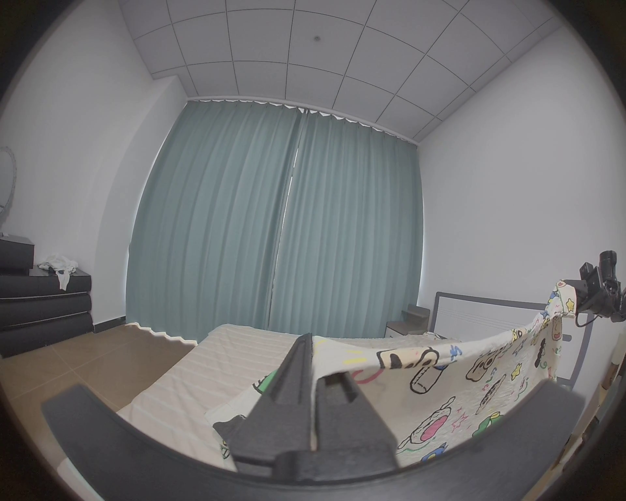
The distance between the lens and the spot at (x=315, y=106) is 1.7 metres.
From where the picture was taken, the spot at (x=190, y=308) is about 1.4 metres away.
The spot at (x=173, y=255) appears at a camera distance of 1.4 metres.
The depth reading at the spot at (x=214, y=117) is 1.6 metres.
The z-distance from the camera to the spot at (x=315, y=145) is 1.7 metres.
